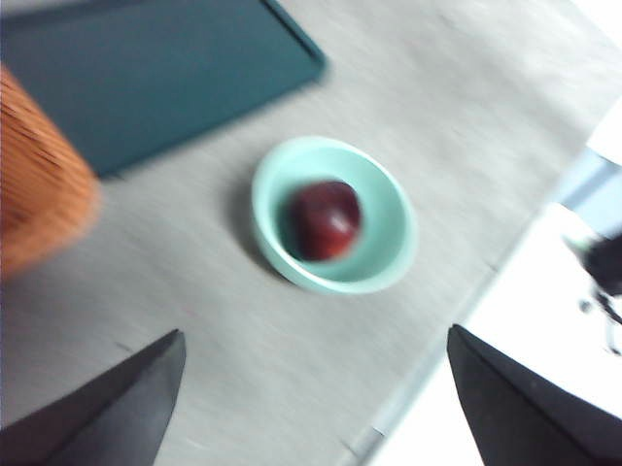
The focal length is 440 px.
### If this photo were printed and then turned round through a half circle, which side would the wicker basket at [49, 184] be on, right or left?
Right

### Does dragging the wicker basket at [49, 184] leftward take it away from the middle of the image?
Yes

